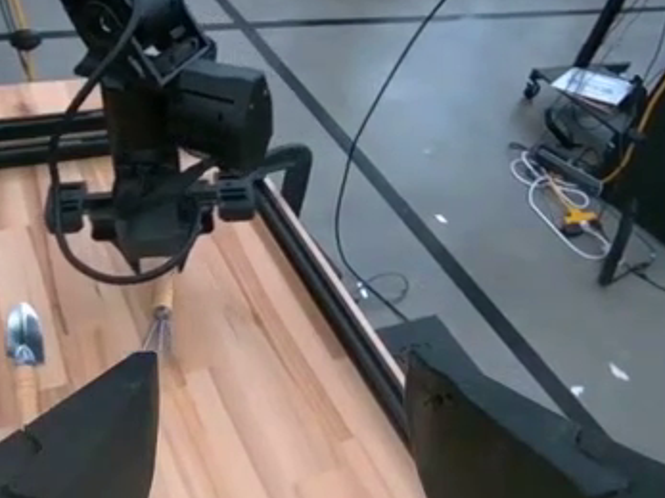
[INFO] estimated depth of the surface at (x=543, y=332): 197 cm.
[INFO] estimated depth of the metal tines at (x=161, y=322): 56 cm.
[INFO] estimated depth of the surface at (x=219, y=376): 54 cm.
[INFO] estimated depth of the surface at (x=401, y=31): 341 cm.
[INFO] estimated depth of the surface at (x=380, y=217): 219 cm.
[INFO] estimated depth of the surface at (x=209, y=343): 56 cm.
